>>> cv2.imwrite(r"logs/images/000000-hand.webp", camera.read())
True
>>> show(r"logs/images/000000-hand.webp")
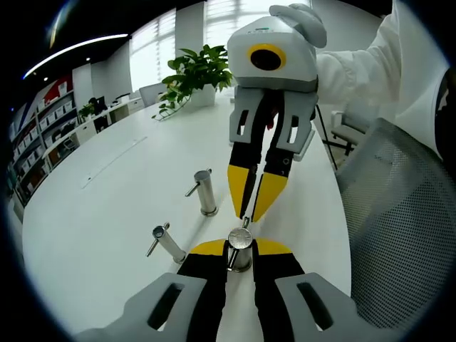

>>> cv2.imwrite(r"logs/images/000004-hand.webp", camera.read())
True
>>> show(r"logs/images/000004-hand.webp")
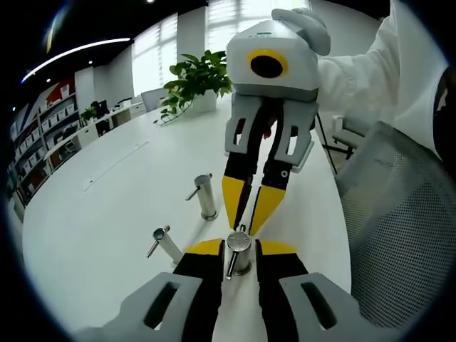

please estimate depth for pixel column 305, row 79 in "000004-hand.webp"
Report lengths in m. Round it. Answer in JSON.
{"result_m": 0.09}
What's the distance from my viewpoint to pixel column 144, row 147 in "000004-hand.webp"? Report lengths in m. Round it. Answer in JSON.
{"result_m": 0.42}
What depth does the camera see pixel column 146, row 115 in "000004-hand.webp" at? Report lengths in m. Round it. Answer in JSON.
{"result_m": 0.90}
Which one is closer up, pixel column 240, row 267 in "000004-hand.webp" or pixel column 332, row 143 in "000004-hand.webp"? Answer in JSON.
{"result": "pixel column 240, row 267 in \"000004-hand.webp\""}
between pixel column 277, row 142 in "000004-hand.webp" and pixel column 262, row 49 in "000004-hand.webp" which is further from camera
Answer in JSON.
{"result": "pixel column 277, row 142 in \"000004-hand.webp\""}
